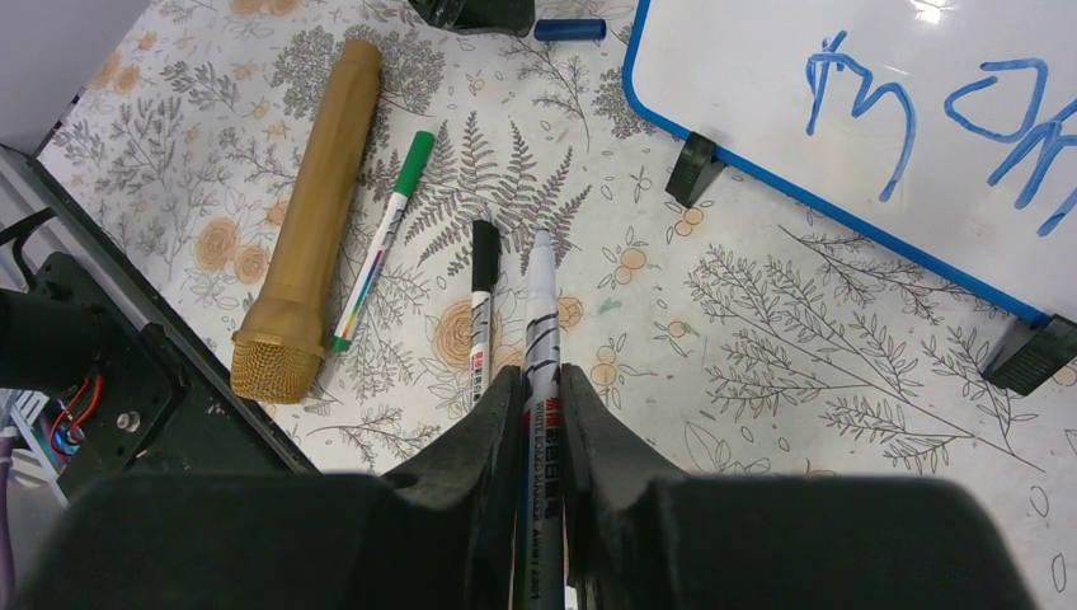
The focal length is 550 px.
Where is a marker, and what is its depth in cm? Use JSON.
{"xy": [421, 149], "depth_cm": 33.4}
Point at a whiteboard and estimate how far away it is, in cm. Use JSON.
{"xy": [888, 104], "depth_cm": 19.9}
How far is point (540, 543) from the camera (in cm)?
10.2
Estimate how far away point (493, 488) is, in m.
0.07
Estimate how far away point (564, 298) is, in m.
0.29
